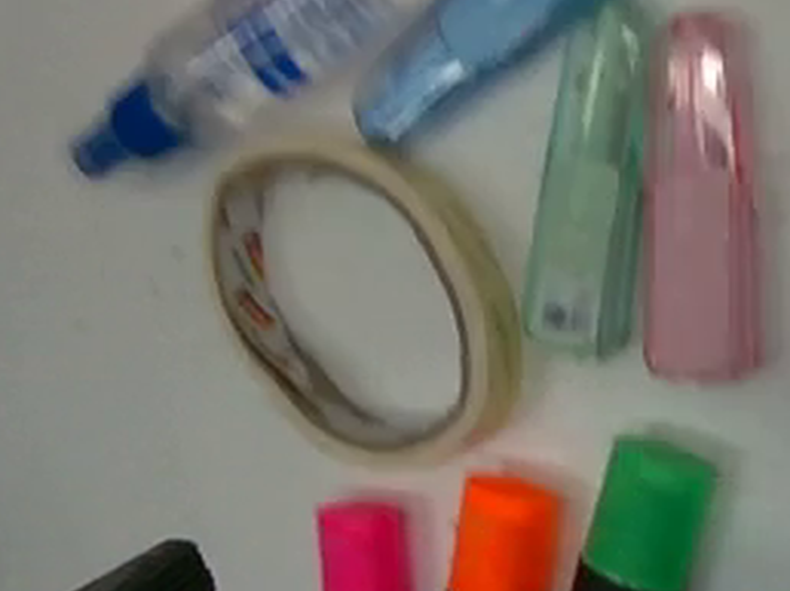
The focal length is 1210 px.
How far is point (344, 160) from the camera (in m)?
0.311
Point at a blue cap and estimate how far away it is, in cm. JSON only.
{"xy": [133, 133], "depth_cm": 33.1}
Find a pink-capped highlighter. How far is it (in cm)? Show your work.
Pixel: (705, 301)
Edges: (702, 13), (702, 381)
Apparent size = 381 − 13 = 368 px
Physical size ≈ 8.3 cm
Depth = focal length × physical size / apparent size = 1210 × 8.3 / 368 = 27.3 cm
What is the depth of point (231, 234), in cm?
33.9
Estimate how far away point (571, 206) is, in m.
0.287
